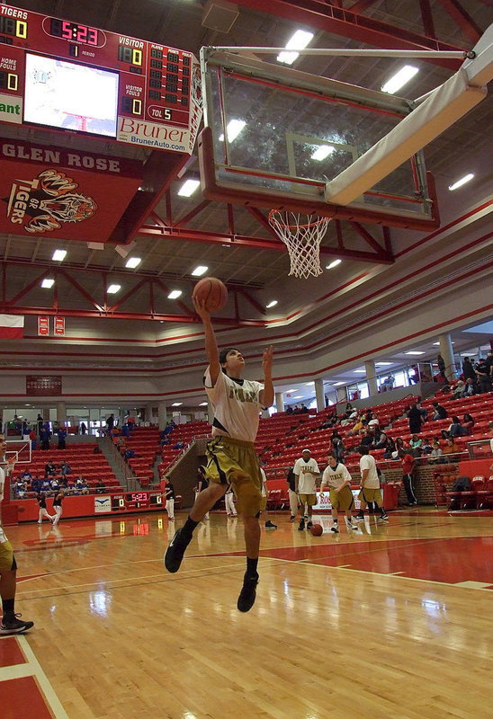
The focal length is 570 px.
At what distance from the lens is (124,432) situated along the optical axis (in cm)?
2964

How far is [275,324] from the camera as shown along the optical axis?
88.5ft

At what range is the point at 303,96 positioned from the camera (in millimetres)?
7242

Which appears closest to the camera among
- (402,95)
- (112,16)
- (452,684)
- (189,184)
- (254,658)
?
(452,684)

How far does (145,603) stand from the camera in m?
5.40

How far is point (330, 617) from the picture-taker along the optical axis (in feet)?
13.9

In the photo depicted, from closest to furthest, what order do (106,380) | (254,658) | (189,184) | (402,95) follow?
1. (254,658)
2. (402,95)
3. (189,184)
4. (106,380)

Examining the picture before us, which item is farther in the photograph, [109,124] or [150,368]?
[150,368]

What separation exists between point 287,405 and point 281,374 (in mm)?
12470

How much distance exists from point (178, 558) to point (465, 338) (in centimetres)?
2335

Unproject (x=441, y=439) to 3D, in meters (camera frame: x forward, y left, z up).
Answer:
(14.50, -5.00, -2.07)

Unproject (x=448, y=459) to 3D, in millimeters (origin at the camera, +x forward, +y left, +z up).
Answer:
(13492, -4822, -2395)

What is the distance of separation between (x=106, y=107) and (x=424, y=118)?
4.72 m

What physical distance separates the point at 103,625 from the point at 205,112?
564 centimetres

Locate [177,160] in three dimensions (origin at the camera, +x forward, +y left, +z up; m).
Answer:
(10.71, 1.30, 3.78)

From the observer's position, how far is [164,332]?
29734 mm

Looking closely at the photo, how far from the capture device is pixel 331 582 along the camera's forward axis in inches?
224

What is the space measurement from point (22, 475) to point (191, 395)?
32.5 feet

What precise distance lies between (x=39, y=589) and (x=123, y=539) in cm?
616

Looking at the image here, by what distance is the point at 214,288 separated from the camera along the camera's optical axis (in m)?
3.82

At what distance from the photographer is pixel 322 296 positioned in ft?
81.7

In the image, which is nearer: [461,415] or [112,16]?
[112,16]

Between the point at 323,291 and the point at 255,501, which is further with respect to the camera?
the point at 323,291
